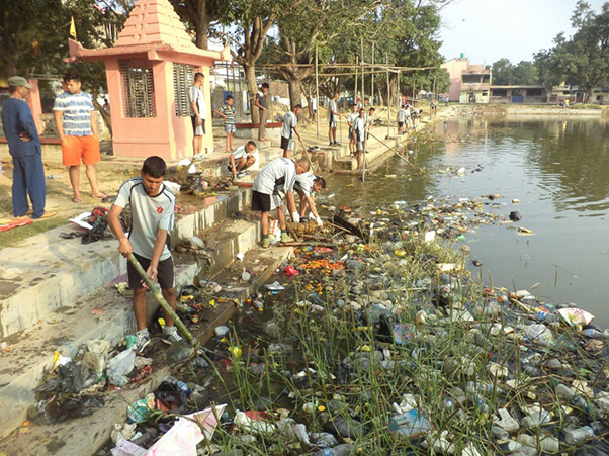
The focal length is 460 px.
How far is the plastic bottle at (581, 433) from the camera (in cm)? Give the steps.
Endpoints: (564, 437), (600, 430)
Physical size ≈ 23.5 cm
Apparent size = √((600 - 564)² + (437 - 430)²) = 37 px
Depth = focal length × physical size / apparent size = 460 × 23.5 / 37 = 292.2 cm
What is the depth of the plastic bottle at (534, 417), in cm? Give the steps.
Endpoints: (522, 423), (551, 414)
Physical size ≈ 20.4 cm
Apparent size = √((551 - 522)² + (423 - 414)²) = 30 px
Depth = focal length × physical size / apparent size = 460 × 20.4 / 30 = 312.8 cm
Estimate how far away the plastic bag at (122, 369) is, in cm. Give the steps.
Endpoints: (131, 348), (116, 386)
Physical size ≈ 30.0 cm
Apparent size = √((131 - 116)² + (386 - 348)²) = 41 px
Depth = focal length × physical size / apparent size = 460 × 30.0 / 41 = 336.6 cm
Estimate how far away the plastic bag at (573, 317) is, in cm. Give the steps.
Endpoints: (559, 315), (594, 317)
Physical size ≈ 34.0 cm
Apparent size = √((594 - 559)² + (317 - 315)²) = 35 px
Depth = focal length × physical size / apparent size = 460 × 34.0 / 35 = 446.9 cm
